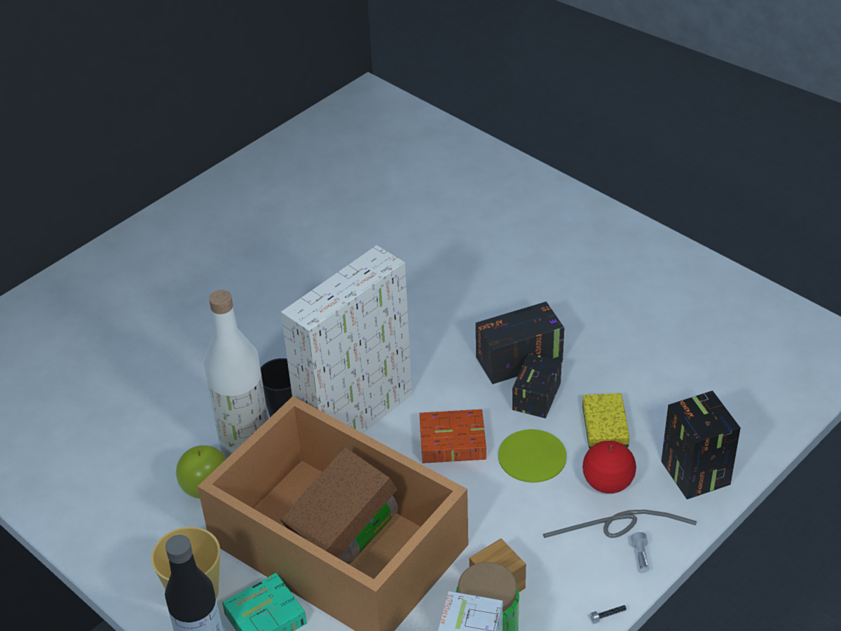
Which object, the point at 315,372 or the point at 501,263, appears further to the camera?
the point at 501,263

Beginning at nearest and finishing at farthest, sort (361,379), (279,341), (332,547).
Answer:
(332,547) < (361,379) < (279,341)

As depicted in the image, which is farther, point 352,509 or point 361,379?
point 361,379

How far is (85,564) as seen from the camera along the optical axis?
198.7 cm

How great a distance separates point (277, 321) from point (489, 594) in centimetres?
70.4

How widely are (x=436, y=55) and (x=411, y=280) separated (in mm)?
2285

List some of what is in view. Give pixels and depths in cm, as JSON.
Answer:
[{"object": "coaster", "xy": [532, 456], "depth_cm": 209.8}]

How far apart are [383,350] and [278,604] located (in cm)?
40.1

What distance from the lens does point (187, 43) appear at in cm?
244.5

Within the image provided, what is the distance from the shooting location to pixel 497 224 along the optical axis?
97.92 inches

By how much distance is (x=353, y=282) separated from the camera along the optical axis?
6.519ft

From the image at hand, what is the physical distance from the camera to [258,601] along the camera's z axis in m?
1.898

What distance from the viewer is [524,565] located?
189.7 cm

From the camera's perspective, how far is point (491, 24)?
15.290 ft

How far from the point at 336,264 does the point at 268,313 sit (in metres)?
0.157

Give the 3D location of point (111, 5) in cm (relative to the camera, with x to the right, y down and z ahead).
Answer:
(-49.0, -49.0, 228.5)

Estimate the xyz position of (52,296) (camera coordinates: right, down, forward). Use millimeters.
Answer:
(-611, -32, 2391)

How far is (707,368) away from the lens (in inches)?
87.41
